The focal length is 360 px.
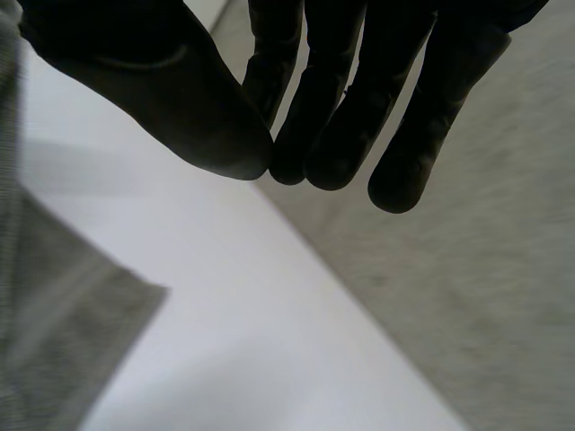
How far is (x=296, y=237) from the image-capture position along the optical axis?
81.8cm

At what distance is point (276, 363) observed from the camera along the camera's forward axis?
18.54 inches

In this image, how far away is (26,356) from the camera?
12.55 inches

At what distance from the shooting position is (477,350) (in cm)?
63.9

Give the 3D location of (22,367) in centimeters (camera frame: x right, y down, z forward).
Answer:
(-23.2, 13.8, 31.1)

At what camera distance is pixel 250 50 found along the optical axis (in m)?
0.908

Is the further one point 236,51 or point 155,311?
point 236,51

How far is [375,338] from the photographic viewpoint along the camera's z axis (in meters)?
0.693

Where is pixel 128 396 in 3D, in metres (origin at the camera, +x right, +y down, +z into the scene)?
(-0.146, 0.173, 0.330)

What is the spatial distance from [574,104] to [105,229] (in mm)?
747

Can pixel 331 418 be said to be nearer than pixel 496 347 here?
Yes

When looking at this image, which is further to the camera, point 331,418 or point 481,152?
point 481,152

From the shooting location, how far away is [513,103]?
1.993 ft

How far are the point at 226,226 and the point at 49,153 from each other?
312 millimetres

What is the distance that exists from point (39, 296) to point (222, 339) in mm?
209

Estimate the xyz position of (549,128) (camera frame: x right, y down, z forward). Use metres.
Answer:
(0.439, -0.139, 0.581)

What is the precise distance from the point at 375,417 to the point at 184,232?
40.8 cm

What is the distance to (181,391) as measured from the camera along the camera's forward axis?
35.9cm

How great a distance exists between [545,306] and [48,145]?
0.855 metres

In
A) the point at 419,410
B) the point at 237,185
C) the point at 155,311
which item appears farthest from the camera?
the point at 237,185

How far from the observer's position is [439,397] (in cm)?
67.0

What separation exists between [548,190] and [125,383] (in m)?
0.671

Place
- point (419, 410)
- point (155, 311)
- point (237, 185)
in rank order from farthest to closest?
point (237, 185), point (419, 410), point (155, 311)
